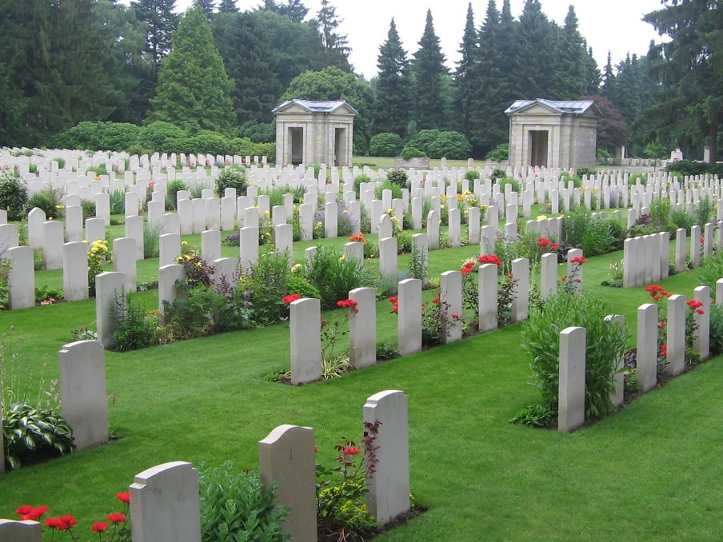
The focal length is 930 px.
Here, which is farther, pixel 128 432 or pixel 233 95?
pixel 233 95

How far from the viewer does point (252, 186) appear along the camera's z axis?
19823 mm

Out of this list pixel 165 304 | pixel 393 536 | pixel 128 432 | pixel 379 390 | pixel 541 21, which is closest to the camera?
pixel 393 536

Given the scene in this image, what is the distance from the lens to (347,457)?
5256 mm

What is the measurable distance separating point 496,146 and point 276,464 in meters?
56.8

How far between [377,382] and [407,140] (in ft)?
173

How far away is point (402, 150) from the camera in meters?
55.0

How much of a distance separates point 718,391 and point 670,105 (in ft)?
119

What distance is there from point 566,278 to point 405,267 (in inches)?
128

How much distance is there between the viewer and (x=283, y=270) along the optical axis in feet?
34.1

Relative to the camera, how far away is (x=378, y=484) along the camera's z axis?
16.4 feet

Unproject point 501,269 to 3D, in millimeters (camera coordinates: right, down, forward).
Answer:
(1875, -27, 12354)

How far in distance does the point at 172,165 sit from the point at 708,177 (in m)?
21.1

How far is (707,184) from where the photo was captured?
32.3 metres

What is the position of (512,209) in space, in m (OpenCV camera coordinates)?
(2.73, -1.12, 16.77)

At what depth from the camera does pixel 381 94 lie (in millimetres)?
61454

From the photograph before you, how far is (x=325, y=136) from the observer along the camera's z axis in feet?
152

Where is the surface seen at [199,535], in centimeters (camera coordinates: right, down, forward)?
(-70, 114, 399)

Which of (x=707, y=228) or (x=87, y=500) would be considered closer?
(x=87, y=500)

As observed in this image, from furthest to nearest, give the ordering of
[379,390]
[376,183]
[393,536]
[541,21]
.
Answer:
[541,21] → [376,183] → [379,390] → [393,536]

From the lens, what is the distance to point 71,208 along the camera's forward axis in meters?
13.6

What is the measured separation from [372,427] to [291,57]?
66867mm

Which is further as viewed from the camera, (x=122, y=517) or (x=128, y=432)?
(x=128, y=432)
